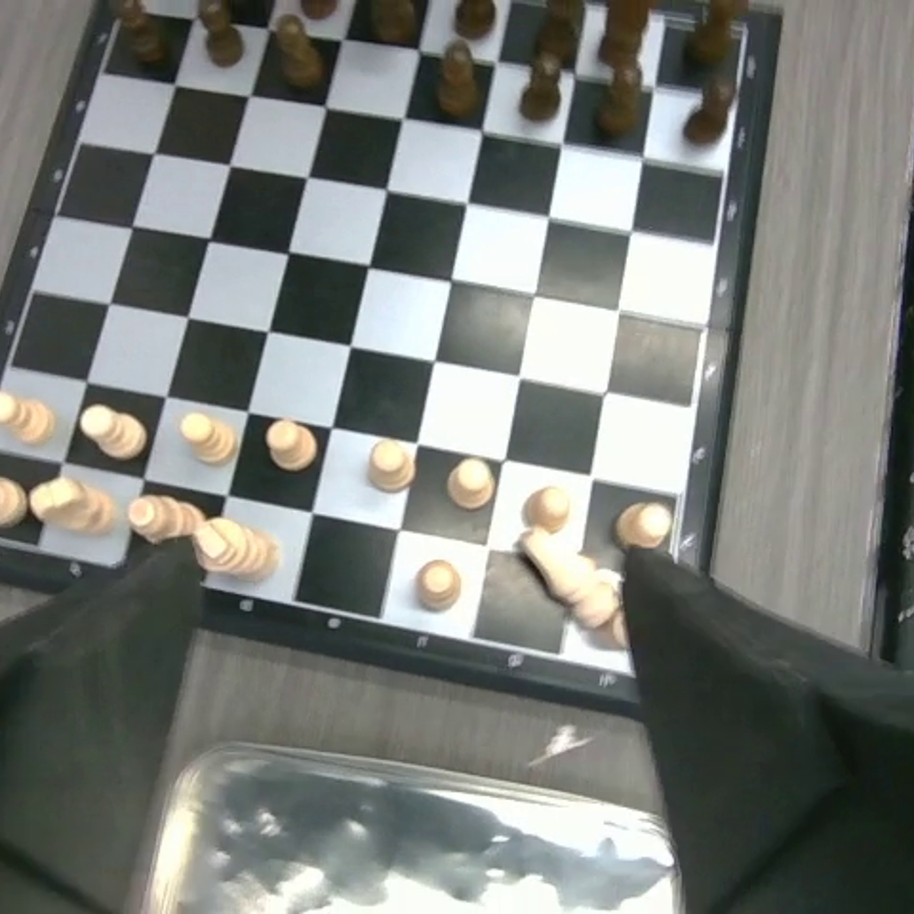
Query: If this image is rotated 90 degrees clockwise, would the dark pawn at pixel x=709, y=119 end up above or below the gripper? Answer in JSON.
Result: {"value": "below"}
Query: Suppose the picture were reflected as in a mirror. Where would the dark pawn at pixel x=709, y=119 sit relative to the gripper, left or right? Answer in JSON.
Result: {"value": "left"}
